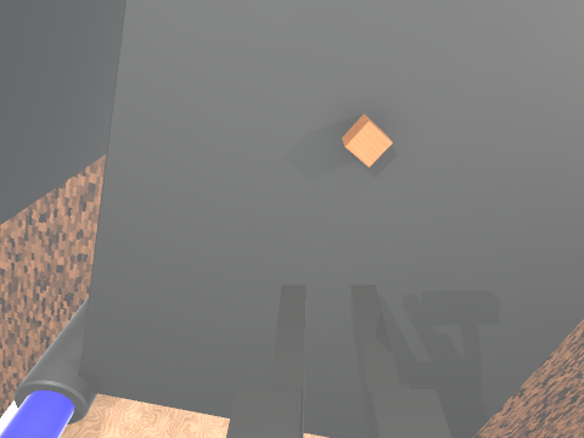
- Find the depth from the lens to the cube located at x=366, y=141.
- roughly 12.5 in
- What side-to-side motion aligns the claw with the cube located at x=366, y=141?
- right by 1.6 in
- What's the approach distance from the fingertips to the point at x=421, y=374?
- roughly 8.1 in
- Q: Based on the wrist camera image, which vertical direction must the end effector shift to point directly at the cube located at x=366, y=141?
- up
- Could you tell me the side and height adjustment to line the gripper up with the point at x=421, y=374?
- right by 5.6 in / down by 12.1 in
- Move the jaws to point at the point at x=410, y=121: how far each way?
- right by 3.3 in / up by 1.6 in
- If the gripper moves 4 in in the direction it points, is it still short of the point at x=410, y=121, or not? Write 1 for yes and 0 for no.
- 1
